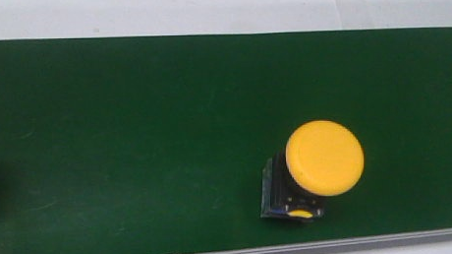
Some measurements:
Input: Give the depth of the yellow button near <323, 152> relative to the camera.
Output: 24 cm
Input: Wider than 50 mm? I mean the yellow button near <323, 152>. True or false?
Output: false
